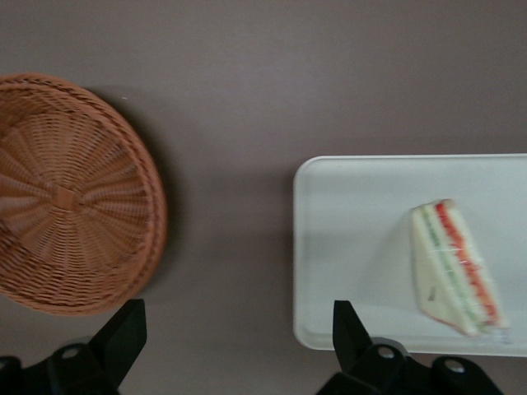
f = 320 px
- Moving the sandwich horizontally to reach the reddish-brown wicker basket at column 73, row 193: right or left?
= left
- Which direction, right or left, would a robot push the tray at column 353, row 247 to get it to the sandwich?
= right
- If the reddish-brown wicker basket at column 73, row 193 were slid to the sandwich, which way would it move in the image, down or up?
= down
